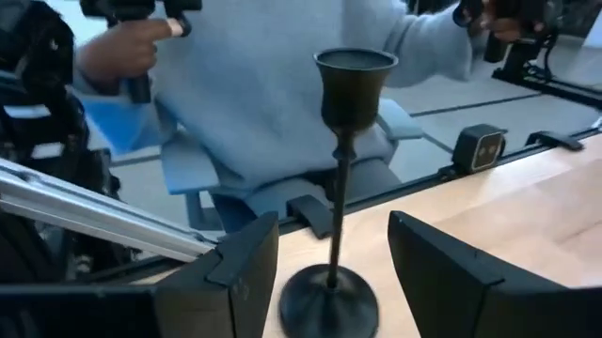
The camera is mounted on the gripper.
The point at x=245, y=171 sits 58cm from the camera.
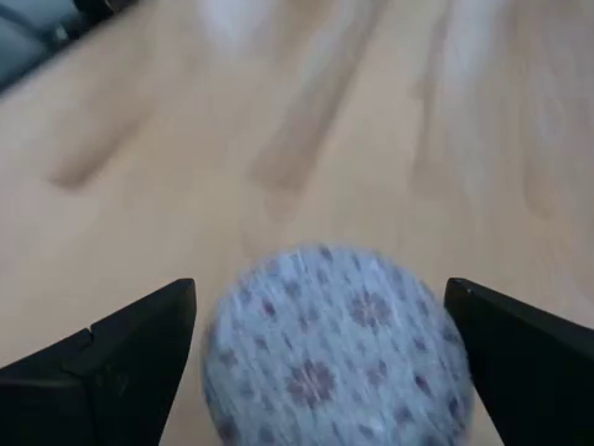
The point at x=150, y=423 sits 8cm from the camera.
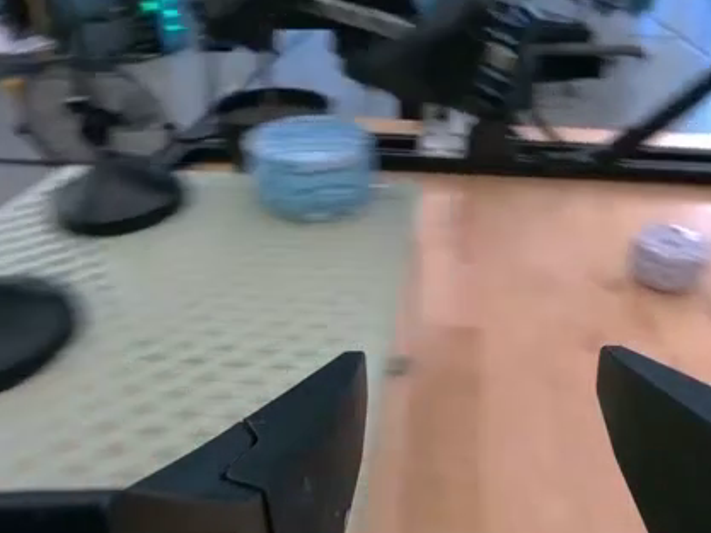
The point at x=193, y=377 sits 20cm from the camera.
